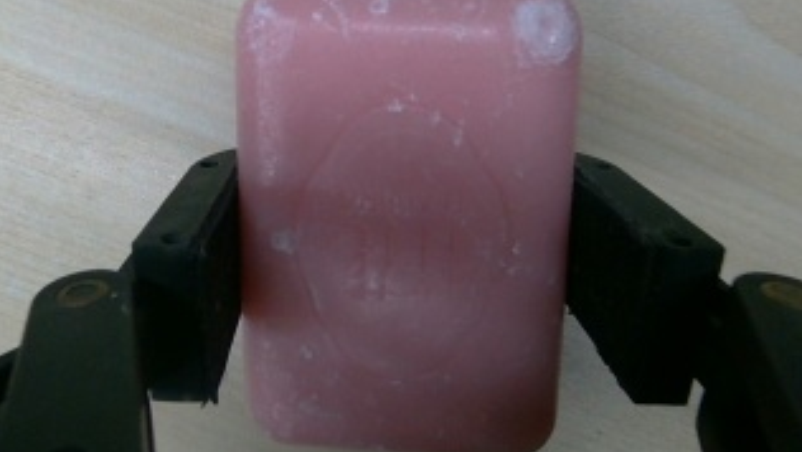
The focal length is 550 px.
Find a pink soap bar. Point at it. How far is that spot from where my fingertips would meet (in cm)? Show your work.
Where the fingertips would meet: pixel (393, 186), depth: about 11.2 cm
Pink soap bar: pixel (407, 79), depth: about 7.8 cm
Forward = object depth - fingertip depth = 7.8 - 11.2 = -3.4 cm
Right of the fingertips: about -0.1 cm
Down from the fingertips: about -1.7 cm
Distance = sqrt(forward^2 + right^2 + down^2) = sqrt((-3.4)^2 + (-0.1)^2 + (-1.7)^2) = 3.8 cm
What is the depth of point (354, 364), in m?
0.085
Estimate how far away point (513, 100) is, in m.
0.077
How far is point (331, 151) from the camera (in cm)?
8.0
